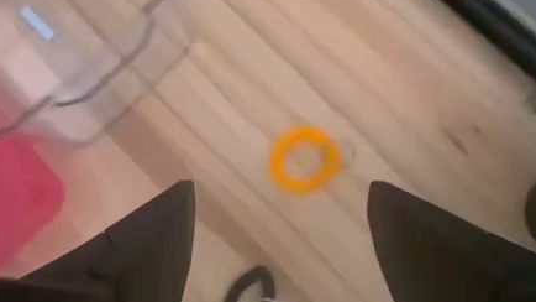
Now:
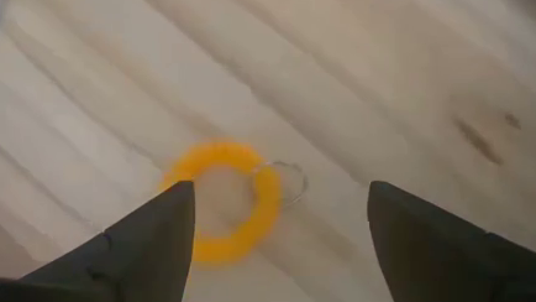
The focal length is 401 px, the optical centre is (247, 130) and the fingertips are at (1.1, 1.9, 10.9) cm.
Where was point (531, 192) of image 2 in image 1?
[486, 174]
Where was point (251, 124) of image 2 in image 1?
[325, 119]
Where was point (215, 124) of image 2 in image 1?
[305, 118]
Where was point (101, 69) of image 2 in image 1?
[244, 84]
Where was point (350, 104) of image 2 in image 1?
[381, 114]
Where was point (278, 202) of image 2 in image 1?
[338, 163]
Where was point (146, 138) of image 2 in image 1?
[266, 123]
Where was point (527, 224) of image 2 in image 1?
[484, 194]
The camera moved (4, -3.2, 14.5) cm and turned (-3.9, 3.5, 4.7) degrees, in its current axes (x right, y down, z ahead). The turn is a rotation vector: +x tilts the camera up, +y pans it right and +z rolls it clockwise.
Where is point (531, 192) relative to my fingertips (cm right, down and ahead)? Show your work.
Match in image 1: (486, 174)
Lens distortion: small
Without the rotation = (486, 174) rotated by (3.9, -3.5, -4.7) degrees = (455, 128)
Disparity in x = 455 - 531 = -76 px
Pixels from centre = 455 - 247 = 208 px
Depth = (focal length · move right - pixels from centre · move ahead) / disparity = (401 · 4 - 208 · 14.5) / (-76) = (1604 - 3016) / (-76) = -1412 / (-76) = 18.6 cm
Right of the camera ≈ 13.3 cm
Down from the camera ≈ 2.9 cm
From the fingertips = (right, down, depth) - fingertips = (13.3, 2.9, 18.6) - (1.1, 1.9, 10.9) = (12.2, 1.0, 7.7) cm
If I closed now, would that point be between the fingertips? no
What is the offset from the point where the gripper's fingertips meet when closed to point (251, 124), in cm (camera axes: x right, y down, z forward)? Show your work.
Match in image 1: (325, 119)
Lens distortion: small
Without the rotation = (325, 119) rotated by (3.9, -3.5, -4.7) degrees = (298, 87)
Disparity in x = 298 - 251 = 47 px
Pixels from centre = 298 - 247 = 51 px
Depth = (focal length · move right - pixels from centre · move ahead) / disparity = (401 · 4 - 51 · 14.5) / 47 = (1604 - 739.5) / 47 = 864.5 / 47 = 18.4 cm
Right of the camera = (x - centre x) · depth / focal length = (251 - 247) · 18.4 / 401 = 0.2 cm
Down from the camera = (y - centre y) · depth / focal length = (124 - 130) · 18.4 / 401 = -0.3 cm
From the fingertips = (right, down, depth) - fingertips = (0.2, -0.3, 18.4) - (1.1, 1.9, 10.9) = (-0.9, -2.2, 7.5) cm
If I closed now, would that point be between the fingertips? no
